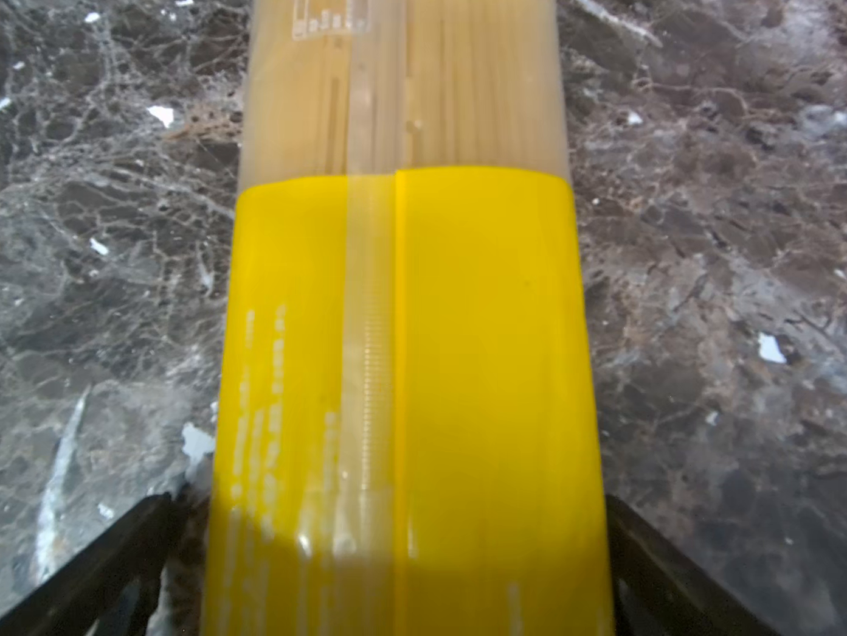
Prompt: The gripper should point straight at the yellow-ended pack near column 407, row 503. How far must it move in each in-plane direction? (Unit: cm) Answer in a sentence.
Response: For the TCP to aim directly at the yellow-ended pack near column 407, row 503, the required in-plane correction is 0.6 cm to the right and 2.6 cm up.

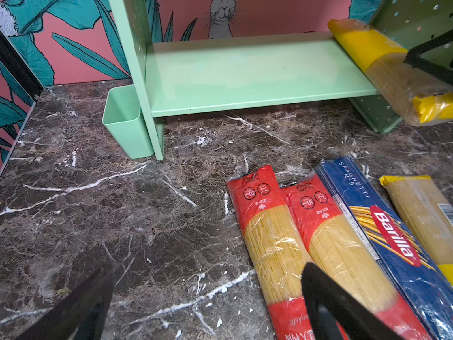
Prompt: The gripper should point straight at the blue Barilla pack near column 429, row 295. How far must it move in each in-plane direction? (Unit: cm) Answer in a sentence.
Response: For the TCP to aim directly at the blue Barilla pack near column 429, row 295, the required in-plane correction is 27.8 cm to the right and 15.4 cm down.

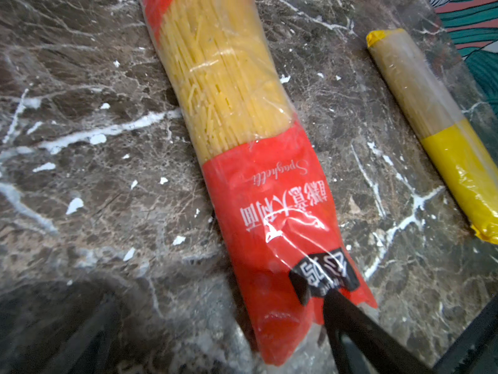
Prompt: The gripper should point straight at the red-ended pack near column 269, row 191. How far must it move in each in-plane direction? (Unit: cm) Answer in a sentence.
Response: For the TCP to aim directly at the red-ended pack near column 269, row 191, the required in-plane correction is 2.7 cm to the right and 3.4 cm up.

